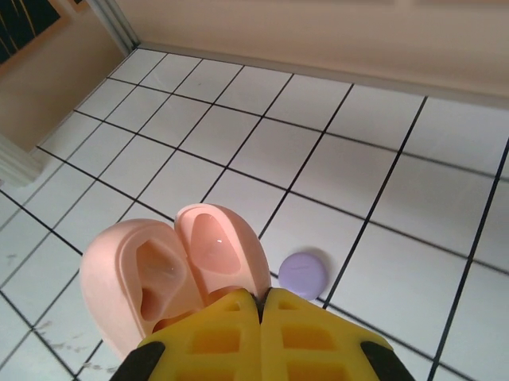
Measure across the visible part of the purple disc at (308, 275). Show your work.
Actual size: about 4.8 cm
Edges: (282, 262), (326, 285)
Size in the image = sqrt((326 - 282)^2 + (285 - 262)^2) = 50 px
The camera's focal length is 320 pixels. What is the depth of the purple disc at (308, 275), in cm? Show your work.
Distance from the camera = focal length * actual size / size in the image = 320 * 4.8 / 50 = 30.7 cm
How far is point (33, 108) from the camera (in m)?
0.636
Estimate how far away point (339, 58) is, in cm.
47.7
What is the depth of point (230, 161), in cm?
44.3
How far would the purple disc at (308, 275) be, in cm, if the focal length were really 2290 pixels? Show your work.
Distance from the camera = focal length * actual size / size in the image = 2290 * 4.8 / 50 = 219.8 cm
